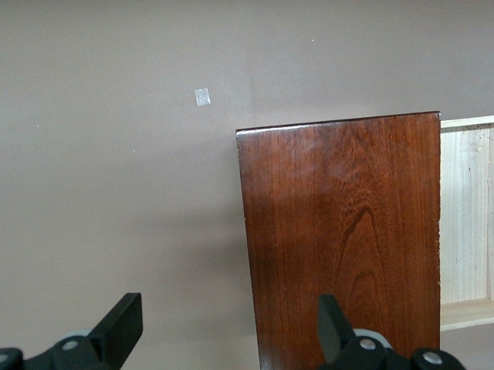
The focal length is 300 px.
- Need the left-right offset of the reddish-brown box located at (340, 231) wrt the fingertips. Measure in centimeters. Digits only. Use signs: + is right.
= 12.7
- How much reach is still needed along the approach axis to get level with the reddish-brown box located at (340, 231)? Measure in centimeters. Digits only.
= 22.2
